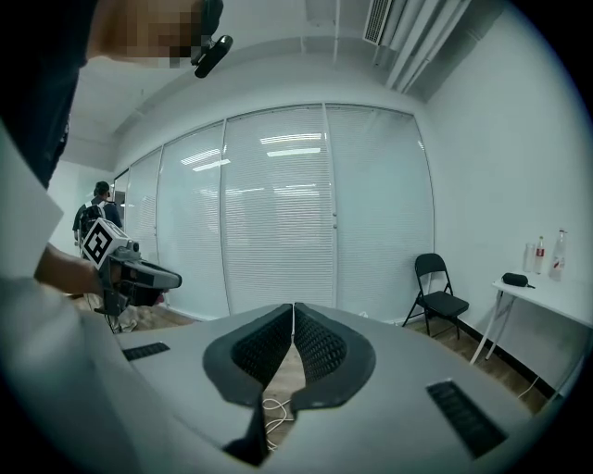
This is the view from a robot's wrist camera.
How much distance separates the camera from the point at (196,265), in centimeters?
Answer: 136.2 cm.
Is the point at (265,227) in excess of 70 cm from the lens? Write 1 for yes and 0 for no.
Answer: 1
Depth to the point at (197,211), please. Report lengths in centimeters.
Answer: 133.0 cm.
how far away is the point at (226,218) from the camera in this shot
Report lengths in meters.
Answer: 1.300 m.
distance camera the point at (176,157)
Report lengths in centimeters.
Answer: 134.1 cm.
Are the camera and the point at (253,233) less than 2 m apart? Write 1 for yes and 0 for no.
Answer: 1
